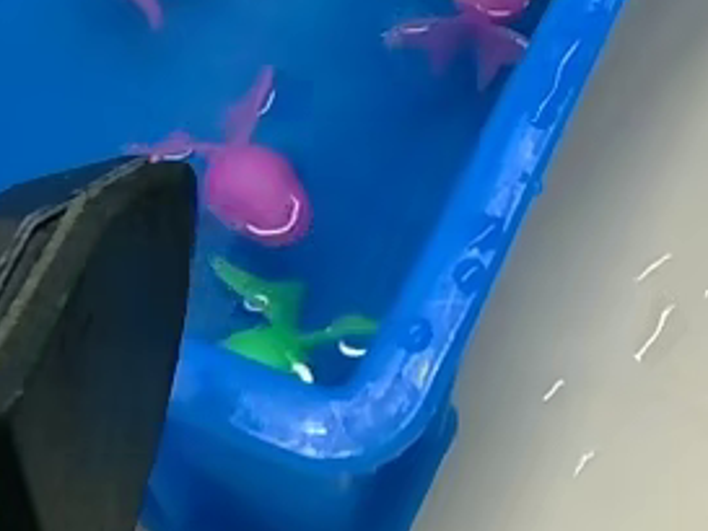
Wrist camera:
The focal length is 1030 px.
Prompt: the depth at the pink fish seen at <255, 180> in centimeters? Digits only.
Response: 20.4

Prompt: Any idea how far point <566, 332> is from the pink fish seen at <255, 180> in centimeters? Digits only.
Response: 7.4

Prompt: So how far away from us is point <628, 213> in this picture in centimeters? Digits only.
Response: 23.4

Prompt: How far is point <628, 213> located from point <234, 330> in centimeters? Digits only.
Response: 9.8

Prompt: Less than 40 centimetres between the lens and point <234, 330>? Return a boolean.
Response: true

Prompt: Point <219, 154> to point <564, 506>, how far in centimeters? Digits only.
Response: 10.0

